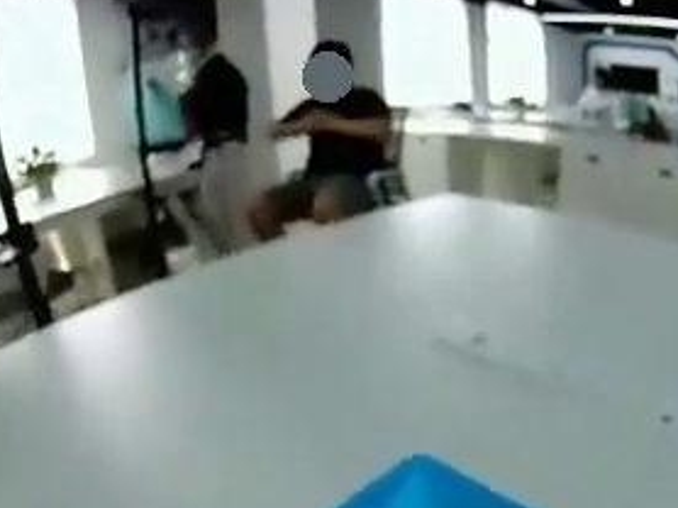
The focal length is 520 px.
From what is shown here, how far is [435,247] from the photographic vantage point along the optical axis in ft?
2.608

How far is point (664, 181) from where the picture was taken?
78.39 inches

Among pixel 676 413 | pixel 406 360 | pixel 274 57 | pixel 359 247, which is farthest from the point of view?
pixel 274 57

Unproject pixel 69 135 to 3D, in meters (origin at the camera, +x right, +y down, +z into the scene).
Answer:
(-2.018, -0.992, 3.494)

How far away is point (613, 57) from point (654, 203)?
3.715m

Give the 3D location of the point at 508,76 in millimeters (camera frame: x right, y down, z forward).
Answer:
(1770, -2009, 5233)

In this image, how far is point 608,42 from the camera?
15.846 ft

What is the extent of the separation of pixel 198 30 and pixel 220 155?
2.085ft

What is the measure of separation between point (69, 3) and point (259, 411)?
4.055 meters

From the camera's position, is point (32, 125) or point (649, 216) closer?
point (649, 216)

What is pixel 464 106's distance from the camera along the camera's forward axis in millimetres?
4927

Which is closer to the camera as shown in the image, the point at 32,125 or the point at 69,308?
the point at 69,308

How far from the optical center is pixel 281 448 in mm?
364

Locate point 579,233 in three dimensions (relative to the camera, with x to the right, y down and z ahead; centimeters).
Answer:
(42.1, -5.2, 85.1)

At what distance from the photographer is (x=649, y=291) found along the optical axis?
59.1 centimetres

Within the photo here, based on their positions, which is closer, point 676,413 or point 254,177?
point 676,413

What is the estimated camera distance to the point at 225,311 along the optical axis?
2.060 ft

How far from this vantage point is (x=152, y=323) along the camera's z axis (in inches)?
24.30

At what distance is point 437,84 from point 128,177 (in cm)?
334.1

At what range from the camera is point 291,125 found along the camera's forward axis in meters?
2.196

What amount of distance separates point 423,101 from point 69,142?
309.0 centimetres

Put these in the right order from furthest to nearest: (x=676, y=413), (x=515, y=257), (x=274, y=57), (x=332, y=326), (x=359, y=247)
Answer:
(x=274, y=57), (x=359, y=247), (x=515, y=257), (x=332, y=326), (x=676, y=413)

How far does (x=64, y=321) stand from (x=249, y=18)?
153.08 inches
